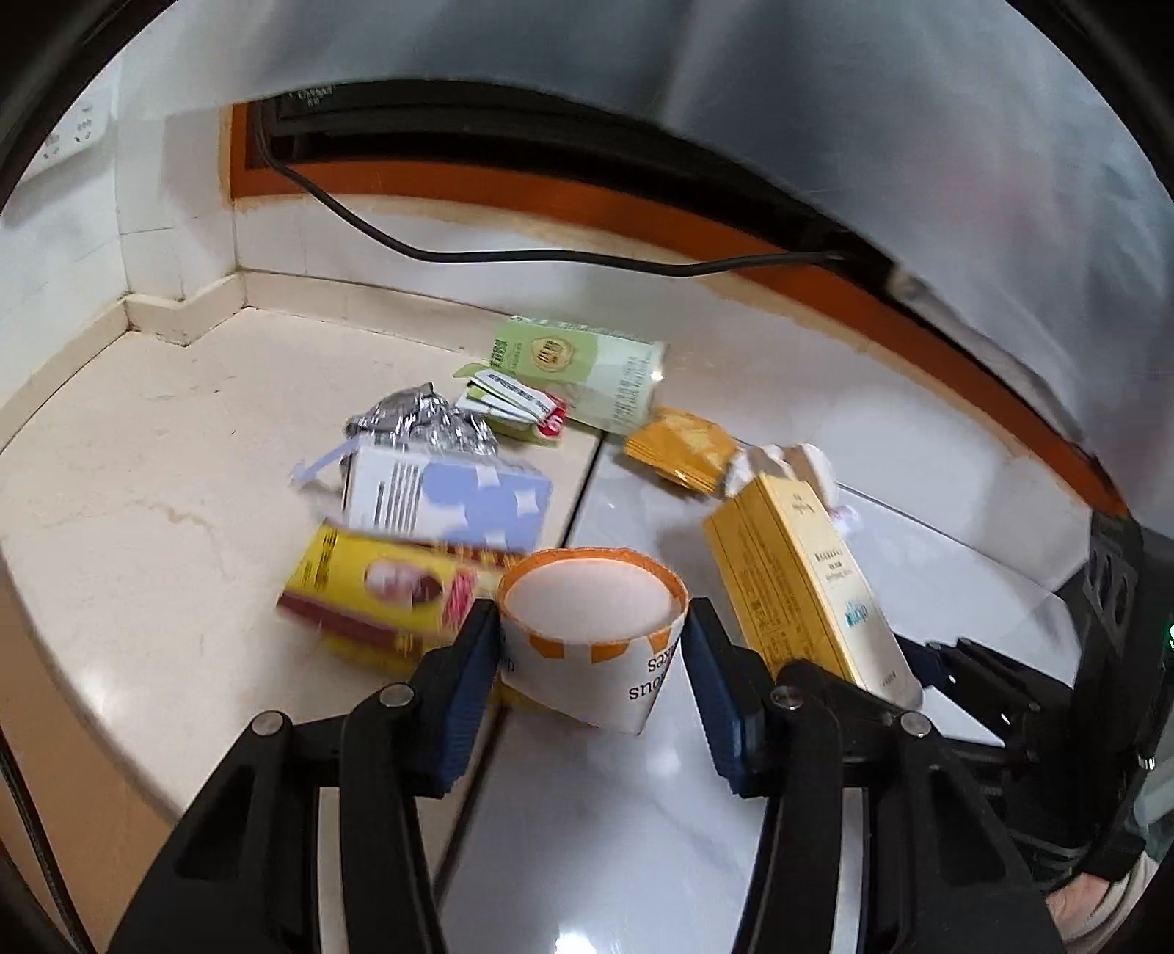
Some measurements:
In this photo, with respect to the orange packet, does the white-blue carton located at x=441, y=500 appear left or right? Return JSON.
Answer:
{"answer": "left"}
Is the orange-and-white paper cup too wide for the fingers, given they open to 30 millimeters? Return JSON.
Answer:
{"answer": true}
quick one: in the image, would the green bottle go down or up to get to the yellow-red box located at x=367, y=588? Return JSON.
Answer:
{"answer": "down"}
The green bottle stays where it is. Does the orange-and-white paper cup need to move up or down in the image to get there? Return JSON.
Answer:
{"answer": "up"}
The orange-and-white paper cup is fixed. To meet it, should the orange packet go farther from the camera or closer to the camera? Reply with one of those two words. Return JSON.
Answer:
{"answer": "closer"}
in this photo, which way does the yellow-red box located at x=367, y=588 have to slide to end up at the orange packet: right or left? Return JSON.
Answer:
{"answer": "right"}
To end up at the yellow-red box located at x=367, y=588, does the green bottle have to move farther from the camera or closer to it? Return JSON.
Answer:
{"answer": "closer"}
